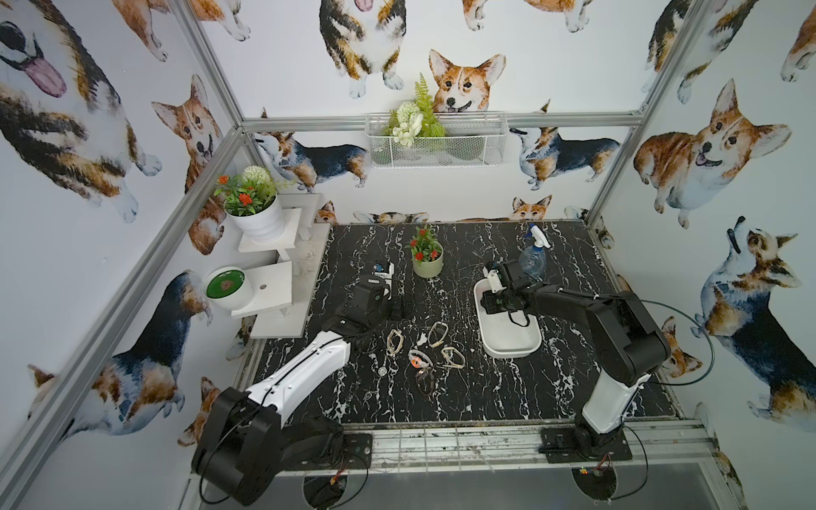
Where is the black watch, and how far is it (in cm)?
(425, 378), 86.7 cm
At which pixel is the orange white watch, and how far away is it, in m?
(418, 360), 0.868 m
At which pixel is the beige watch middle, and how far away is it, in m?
(437, 333), 0.948 m
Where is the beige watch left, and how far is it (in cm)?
(389, 347), 91.5 cm
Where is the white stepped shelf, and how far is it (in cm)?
(299, 212), 95.9 cm
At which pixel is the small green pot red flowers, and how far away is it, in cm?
(427, 251), 100.2 cm
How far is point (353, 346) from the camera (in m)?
0.60
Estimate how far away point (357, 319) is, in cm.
65.4
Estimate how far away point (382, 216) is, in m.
1.26
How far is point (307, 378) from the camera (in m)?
0.49
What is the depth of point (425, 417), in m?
0.81
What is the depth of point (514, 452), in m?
0.75
